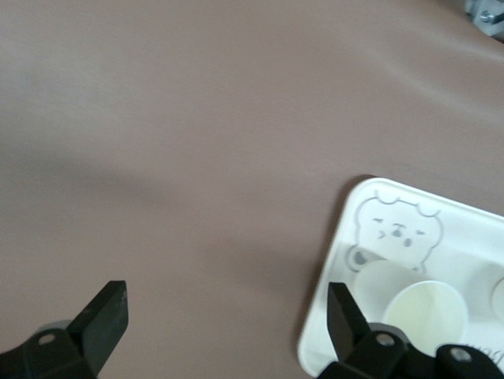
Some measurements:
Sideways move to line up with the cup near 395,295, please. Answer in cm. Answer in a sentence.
The off-center distance of the cup near 395,295 from the gripper centerline is 13.7 cm right.

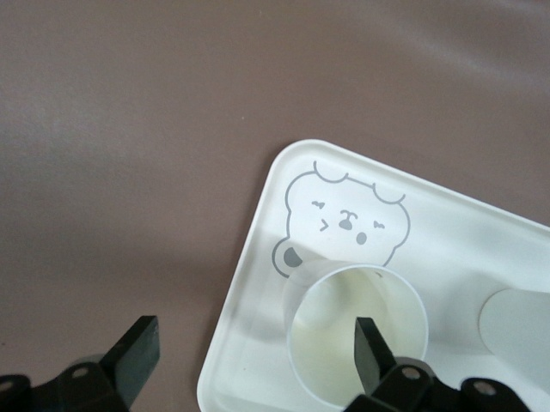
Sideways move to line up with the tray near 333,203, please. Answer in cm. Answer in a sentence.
The off-center distance of the tray near 333,203 from the gripper centerline is 5.2 cm right.

